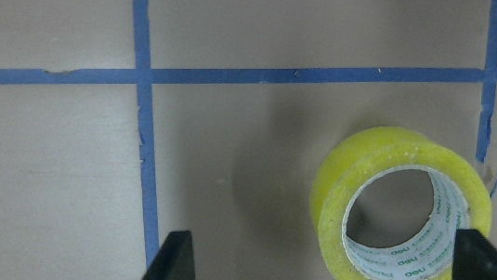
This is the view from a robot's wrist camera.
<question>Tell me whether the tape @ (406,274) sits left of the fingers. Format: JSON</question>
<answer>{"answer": false}</answer>
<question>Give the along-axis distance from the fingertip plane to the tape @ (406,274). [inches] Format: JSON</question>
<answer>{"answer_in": 4.6}</answer>
